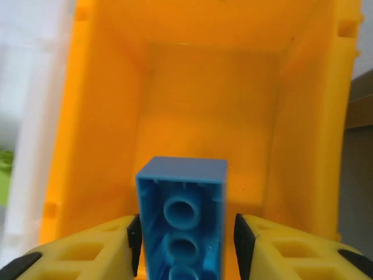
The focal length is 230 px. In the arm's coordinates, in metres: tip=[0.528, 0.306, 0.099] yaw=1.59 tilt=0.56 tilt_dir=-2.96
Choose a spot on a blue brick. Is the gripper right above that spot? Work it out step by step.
Blue brick: pixel (182, 216)
Going straight down, the gripper lands at: (187, 227)
Error right in the image ≈ -0.002 m
Error up in the image ≈ 0.005 m
Image right, in the arm's axes = (cos(yaw), sin(yaw)) = (cos(1.59), sin(1.59)) = (-0.019, 1.000)
Image up, in the arm's axes = (-sin(yaw), cos(yaw)) = (-1.000, -0.019)
Move = error right × image right + error up × image up = -0.002 × (-0.019, 1.000) + 0.005 × (-1.000, -0.019) = (-0.005, -0.002) m
Target = tip + move = (0.528, 0.306) + (-0.005, -0.002) = (0.523, 0.304) m
Distance to move = √((-0.005)² + (-0.002)²) = 0.005 m
Lined up (within 0.02 m)? 0.005 < 0.02, so yes
